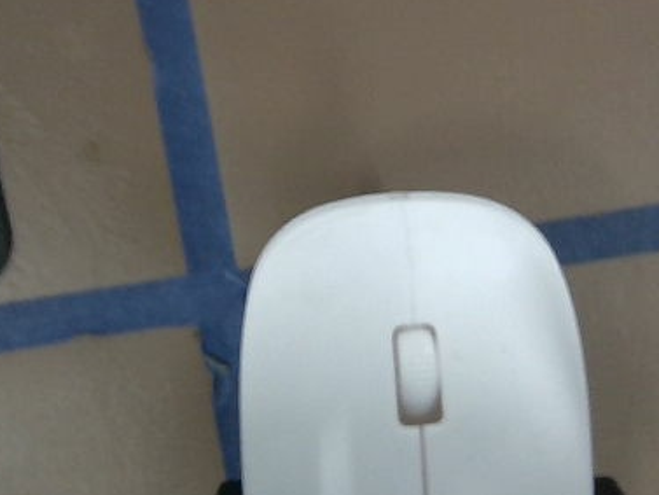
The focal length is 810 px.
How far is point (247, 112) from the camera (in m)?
0.161
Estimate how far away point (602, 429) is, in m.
0.180
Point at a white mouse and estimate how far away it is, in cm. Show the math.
Position in the image: (415, 397)
Edge pixels: (242, 419), (588, 419)
Span in pixels = 588 − 242 = 346 px
True span ≈ 5.9 cm
Depth = focal length × true span / span in pixels = 810 × 5.9 / 346 = 13.8 cm
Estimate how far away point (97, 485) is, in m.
0.173
